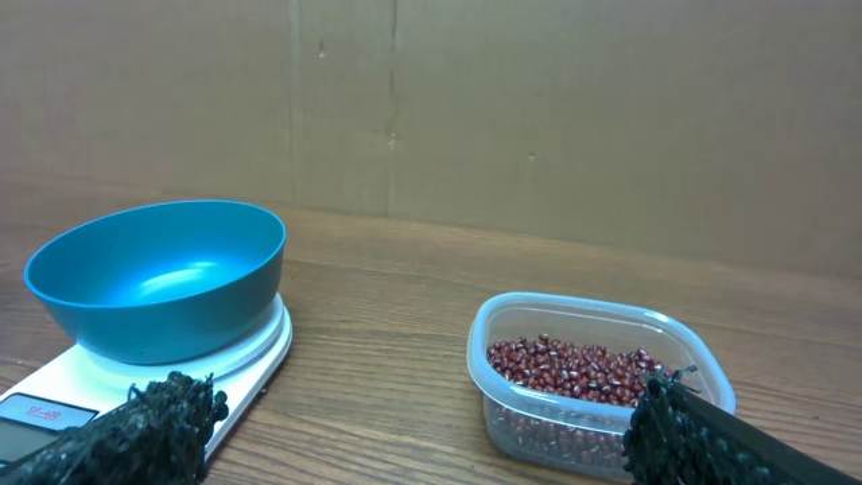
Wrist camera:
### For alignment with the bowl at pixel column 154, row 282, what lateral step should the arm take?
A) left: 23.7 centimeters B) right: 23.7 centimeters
A

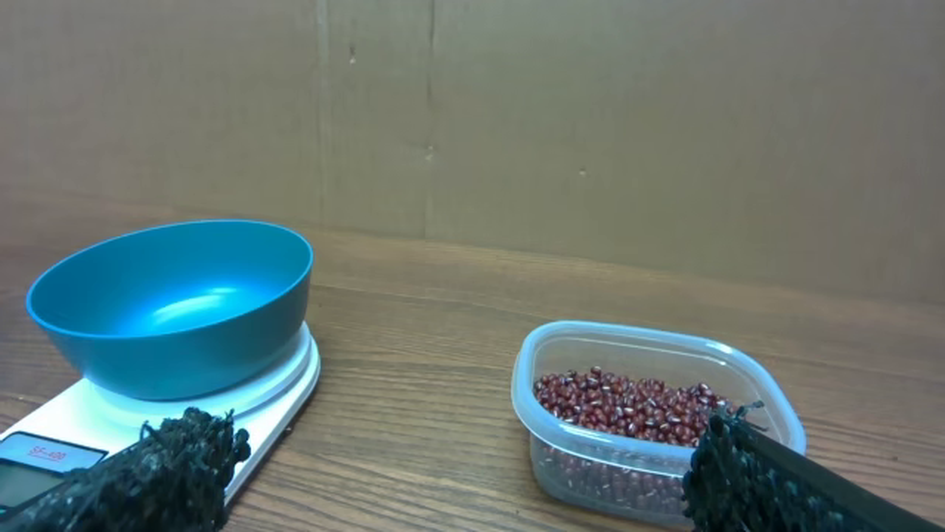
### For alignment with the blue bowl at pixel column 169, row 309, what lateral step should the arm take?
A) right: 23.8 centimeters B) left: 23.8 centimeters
B

